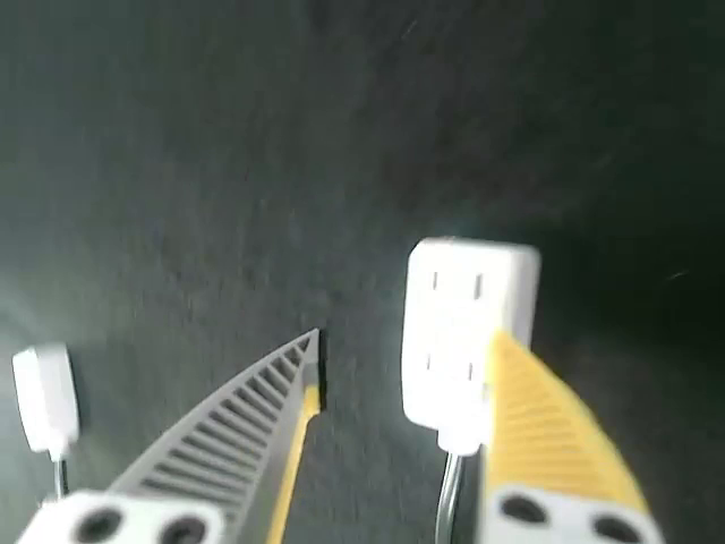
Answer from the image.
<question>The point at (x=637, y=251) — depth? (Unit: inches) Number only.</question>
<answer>5.2</answer>
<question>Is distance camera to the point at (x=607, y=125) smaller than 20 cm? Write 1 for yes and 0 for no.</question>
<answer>1</answer>
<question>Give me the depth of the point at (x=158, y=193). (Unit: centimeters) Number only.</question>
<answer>23.8</answer>
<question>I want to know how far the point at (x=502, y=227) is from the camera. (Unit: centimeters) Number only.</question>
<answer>15.2</answer>
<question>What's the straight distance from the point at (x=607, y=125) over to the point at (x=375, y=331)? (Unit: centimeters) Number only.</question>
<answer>9.4</answer>
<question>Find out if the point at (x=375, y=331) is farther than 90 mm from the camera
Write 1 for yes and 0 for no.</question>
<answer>1</answer>
